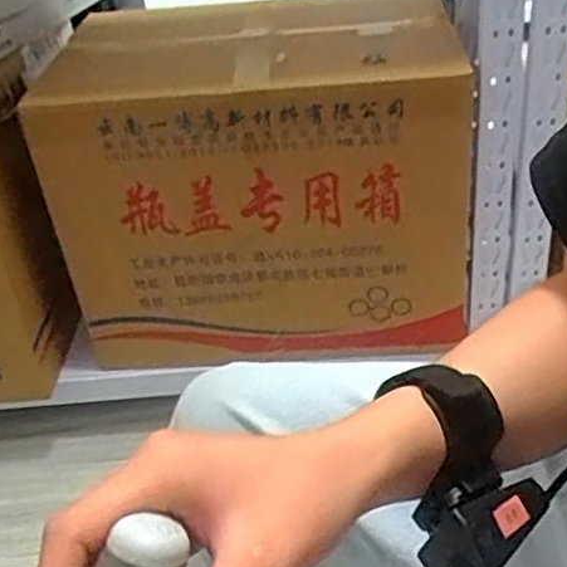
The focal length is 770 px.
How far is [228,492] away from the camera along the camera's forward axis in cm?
27.4

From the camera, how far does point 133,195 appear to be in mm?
1088

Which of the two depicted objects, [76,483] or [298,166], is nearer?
[298,166]

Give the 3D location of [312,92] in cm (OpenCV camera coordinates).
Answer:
(3.7, -24.3, 97.0)

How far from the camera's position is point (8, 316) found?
1258mm

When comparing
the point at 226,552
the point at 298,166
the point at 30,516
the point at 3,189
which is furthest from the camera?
the point at 30,516

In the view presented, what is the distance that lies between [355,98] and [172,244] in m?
0.346

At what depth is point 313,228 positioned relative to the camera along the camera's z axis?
108.7 cm

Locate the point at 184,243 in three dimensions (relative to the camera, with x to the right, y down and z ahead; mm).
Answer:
(-146, -59, 1129)

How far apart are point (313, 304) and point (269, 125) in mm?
300

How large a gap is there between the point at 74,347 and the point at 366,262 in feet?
1.709

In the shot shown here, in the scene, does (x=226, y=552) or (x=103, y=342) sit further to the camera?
(x=103, y=342)

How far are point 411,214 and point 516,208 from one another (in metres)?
0.145

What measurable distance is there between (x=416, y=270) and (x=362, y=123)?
263 millimetres

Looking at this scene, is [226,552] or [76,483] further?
[76,483]

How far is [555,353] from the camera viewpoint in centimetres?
41.1

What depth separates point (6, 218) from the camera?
1.177m

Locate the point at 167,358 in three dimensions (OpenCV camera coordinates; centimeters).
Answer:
(-19.4, 12.6, 129.6)

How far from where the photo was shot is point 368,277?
44.12 inches

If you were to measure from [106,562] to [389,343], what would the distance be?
39.52 inches

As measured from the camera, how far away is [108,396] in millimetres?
1328

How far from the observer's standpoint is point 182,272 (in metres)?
1.153

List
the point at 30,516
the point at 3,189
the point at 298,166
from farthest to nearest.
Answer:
the point at 30,516, the point at 3,189, the point at 298,166
